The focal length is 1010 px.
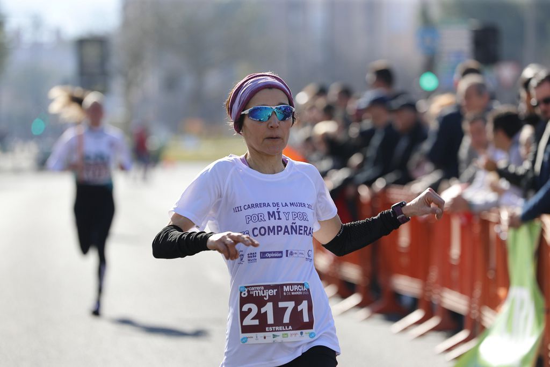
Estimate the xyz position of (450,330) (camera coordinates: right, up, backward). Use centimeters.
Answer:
(155, -130, -890)

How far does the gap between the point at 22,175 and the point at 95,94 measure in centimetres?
3867

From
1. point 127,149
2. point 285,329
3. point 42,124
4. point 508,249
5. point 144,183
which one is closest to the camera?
point 285,329

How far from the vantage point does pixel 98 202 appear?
10.5 meters

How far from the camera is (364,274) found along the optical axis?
10.6 metres

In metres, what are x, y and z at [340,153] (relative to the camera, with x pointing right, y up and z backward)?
(0.76, 0.35, -11.66)

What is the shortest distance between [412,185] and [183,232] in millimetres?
6360

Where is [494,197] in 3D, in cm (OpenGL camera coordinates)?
(172, -11, -789)

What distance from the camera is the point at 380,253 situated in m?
10.4

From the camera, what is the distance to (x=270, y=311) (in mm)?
4043

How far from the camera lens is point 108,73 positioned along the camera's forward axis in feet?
126

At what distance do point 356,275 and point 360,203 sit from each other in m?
0.77

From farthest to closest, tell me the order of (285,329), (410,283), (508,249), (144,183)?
(144,183) → (410,283) → (508,249) → (285,329)

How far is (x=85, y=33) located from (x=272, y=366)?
244ft

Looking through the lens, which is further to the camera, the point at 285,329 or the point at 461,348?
the point at 461,348

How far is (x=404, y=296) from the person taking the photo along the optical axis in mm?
10523

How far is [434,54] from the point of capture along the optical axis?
20.7 m

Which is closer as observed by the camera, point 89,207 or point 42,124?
point 89,207

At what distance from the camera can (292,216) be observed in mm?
4141

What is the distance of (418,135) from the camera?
420 inches

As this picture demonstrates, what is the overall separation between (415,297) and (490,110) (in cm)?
222

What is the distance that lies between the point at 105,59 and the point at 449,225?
95.9ft

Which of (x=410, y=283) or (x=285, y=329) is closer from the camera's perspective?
(x=285, y=329)
